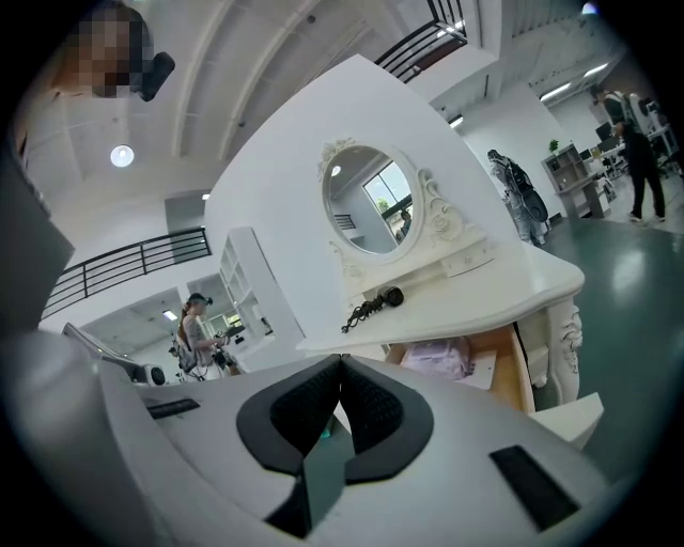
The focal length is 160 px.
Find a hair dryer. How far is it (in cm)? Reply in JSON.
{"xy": [375, 305], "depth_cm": 59.3}
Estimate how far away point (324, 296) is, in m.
1.137
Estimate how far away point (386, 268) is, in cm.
77.3
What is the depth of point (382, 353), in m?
0.438
